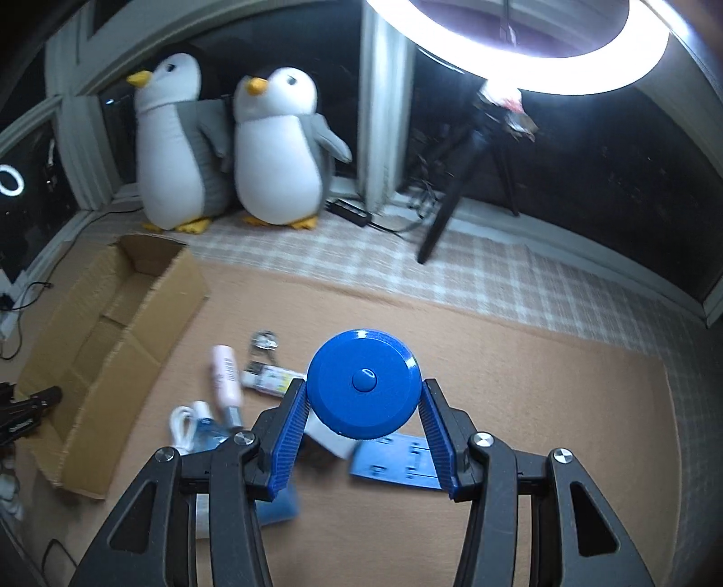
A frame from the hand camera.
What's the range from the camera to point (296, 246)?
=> 324 mm
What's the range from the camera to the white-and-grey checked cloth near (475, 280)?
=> 299 mm
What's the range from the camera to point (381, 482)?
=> 170 mm
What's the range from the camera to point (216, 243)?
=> 328 mm
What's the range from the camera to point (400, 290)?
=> 285 mm
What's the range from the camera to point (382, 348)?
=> 112 mm
